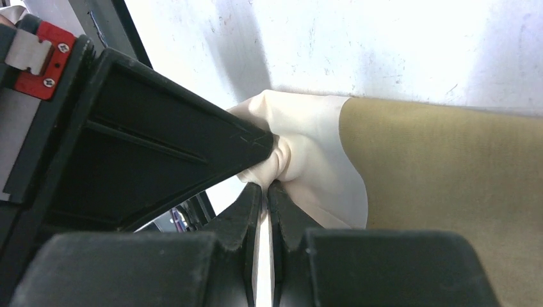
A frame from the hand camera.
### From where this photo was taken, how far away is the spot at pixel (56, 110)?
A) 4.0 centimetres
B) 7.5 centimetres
B

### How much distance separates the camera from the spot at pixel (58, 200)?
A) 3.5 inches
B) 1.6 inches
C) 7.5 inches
A

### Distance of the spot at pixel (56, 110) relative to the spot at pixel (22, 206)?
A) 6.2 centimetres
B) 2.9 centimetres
B

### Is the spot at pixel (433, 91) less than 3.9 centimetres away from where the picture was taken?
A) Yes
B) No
B

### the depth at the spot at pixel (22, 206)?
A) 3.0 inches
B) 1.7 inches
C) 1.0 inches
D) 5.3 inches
A

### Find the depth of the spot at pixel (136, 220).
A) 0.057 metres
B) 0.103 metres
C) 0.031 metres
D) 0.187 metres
B

